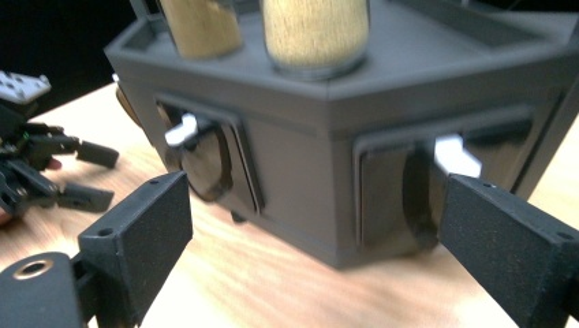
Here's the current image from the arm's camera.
**I need to know if the spot at pixel (458, 141) is closer than 4.1in to the camera. Return a boolean.**
false

**Tell me the distance from the viewpoint to the spot at pixel (551, 226).**
2.6in

**What's the camera's distance to the spot at pixel (26, 151)?**
10.3in

**the depth at the spot at pixel (250, 192)?**
8.2in

**the spot at pixel (97, 276) further from lens than the spot at pixel (516, 122)
Return a boolean.**
false

